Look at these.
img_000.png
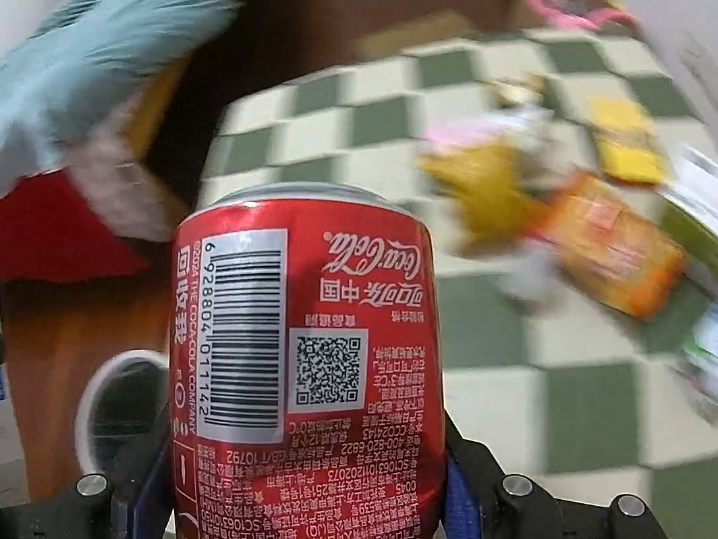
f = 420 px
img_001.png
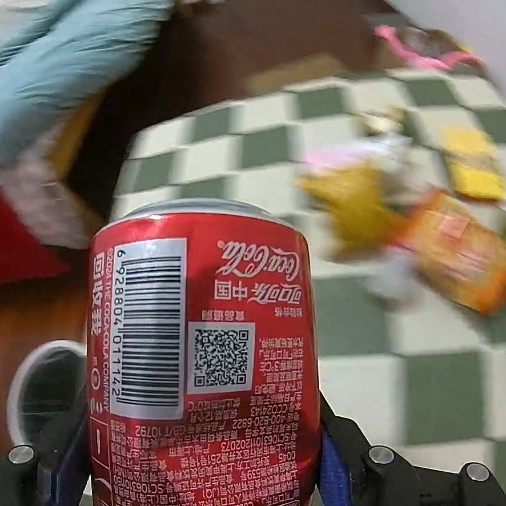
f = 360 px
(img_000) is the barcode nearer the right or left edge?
Left
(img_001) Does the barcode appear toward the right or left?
Left
